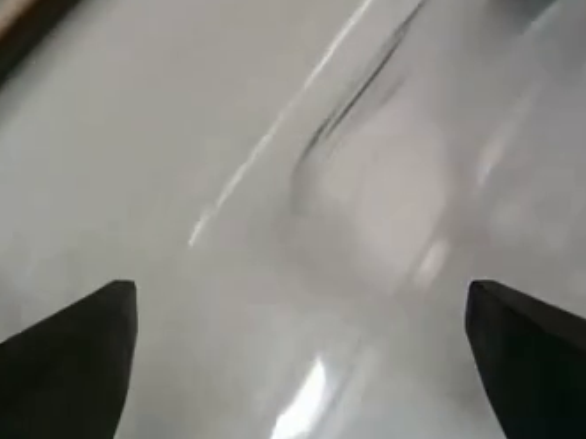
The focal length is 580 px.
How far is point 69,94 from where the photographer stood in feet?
1.241

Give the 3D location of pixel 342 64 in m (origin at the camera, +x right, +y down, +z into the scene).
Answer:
(0.036, -0.117, 0.431)

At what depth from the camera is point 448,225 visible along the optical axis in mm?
416

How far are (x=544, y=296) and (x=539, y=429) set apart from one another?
359 mm

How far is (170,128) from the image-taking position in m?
0.389

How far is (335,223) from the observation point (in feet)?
1.304

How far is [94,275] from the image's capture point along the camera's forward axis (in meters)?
0.352

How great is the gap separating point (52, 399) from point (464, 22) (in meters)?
0.467

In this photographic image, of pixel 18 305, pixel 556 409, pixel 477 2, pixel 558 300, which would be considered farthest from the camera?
pixel 477 2

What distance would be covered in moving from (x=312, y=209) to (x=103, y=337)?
31.4 cm

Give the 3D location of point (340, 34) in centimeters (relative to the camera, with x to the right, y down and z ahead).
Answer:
(3.6, -14.2, 43.9)

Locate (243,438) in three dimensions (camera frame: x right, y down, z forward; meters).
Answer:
(-0.031, 0.132, 0.348)

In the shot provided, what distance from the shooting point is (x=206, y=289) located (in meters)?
0.366

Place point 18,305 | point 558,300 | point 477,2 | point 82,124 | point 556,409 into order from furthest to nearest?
point 477,2
point 558,300
point 82,124
point 18,305
point 556,409

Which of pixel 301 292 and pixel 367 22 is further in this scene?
pixel 367 22

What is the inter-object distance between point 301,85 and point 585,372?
36.3 cm

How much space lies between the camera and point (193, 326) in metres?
0.358

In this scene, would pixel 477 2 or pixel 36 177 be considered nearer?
pixel 36 177

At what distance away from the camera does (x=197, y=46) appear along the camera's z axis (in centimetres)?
41.0

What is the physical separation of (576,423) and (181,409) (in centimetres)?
29.7

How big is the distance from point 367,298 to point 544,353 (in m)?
0.305

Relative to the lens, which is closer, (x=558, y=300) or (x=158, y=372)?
(x=158, y=372)

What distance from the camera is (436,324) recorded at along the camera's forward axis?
1.296 ft
